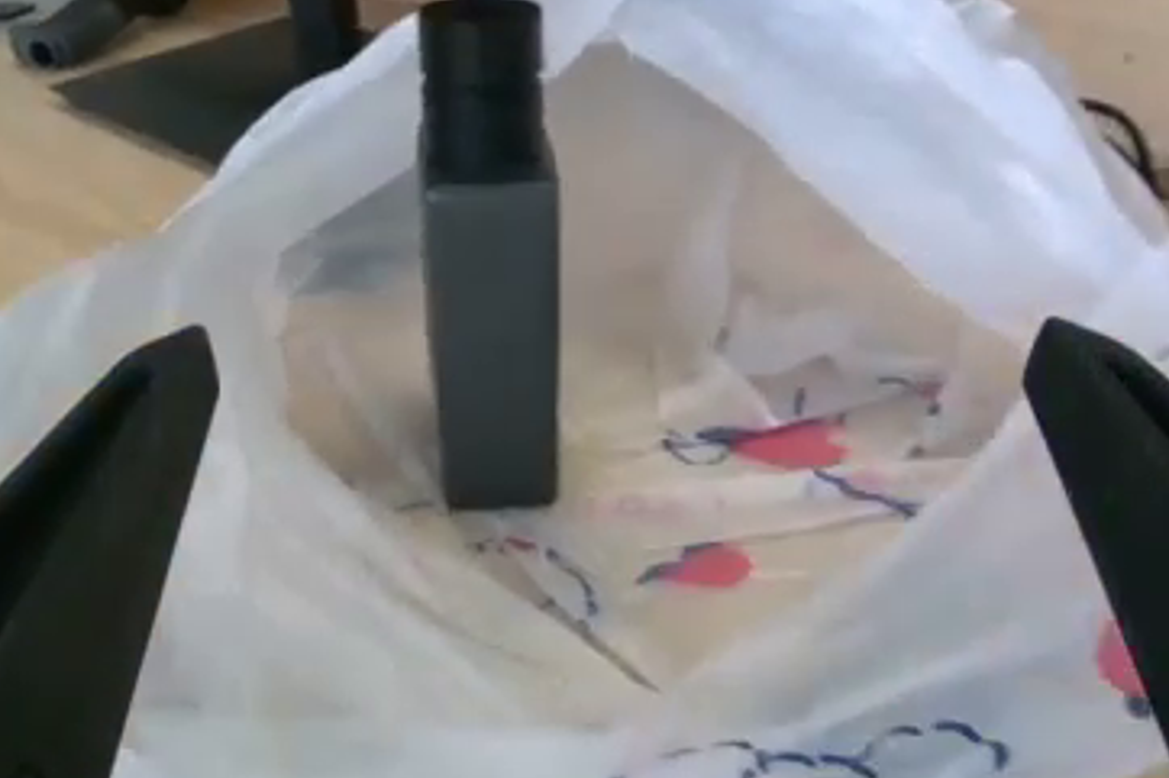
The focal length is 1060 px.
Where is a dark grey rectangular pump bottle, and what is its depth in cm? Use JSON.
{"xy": [486, 159], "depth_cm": 28.0}
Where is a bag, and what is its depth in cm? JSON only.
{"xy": [760, 663], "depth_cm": 24.5}
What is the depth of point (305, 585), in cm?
25.8
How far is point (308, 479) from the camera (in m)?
0.30
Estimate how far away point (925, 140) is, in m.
0.31
